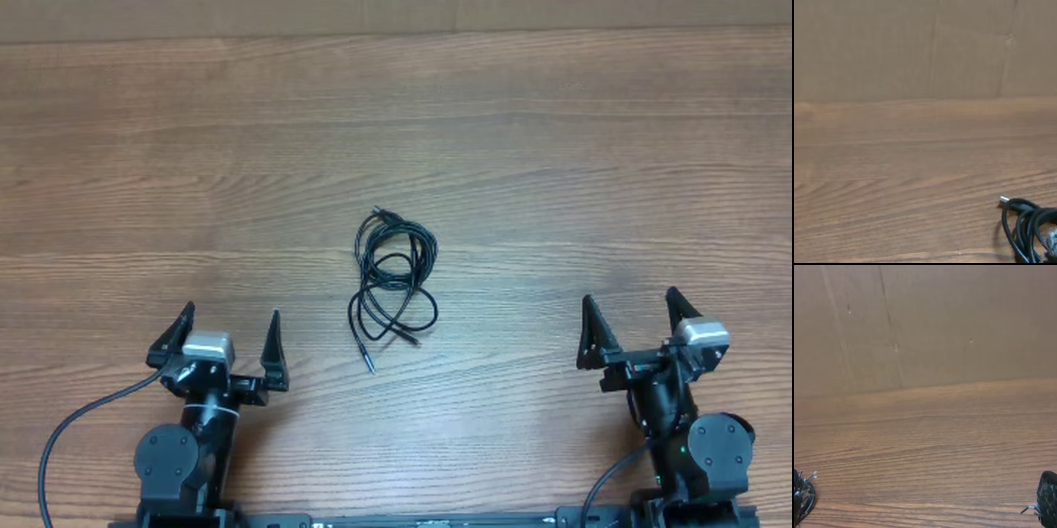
the cardboard wall near (869, 31) distance to camera (centimeters) ... 56.5
range to pixel (905, 188) (centimeters) ... 39.0
pixel (937, 93) / the cardboard wall near (869, 31) distance (centimeters) ... 17.8
3D distance between pixel (959, 236) and pixel (927, 49) (centimeters) ... 37.8
range pixel (842, 219) to pixel (905, 188) (centimeters) ... 8.9
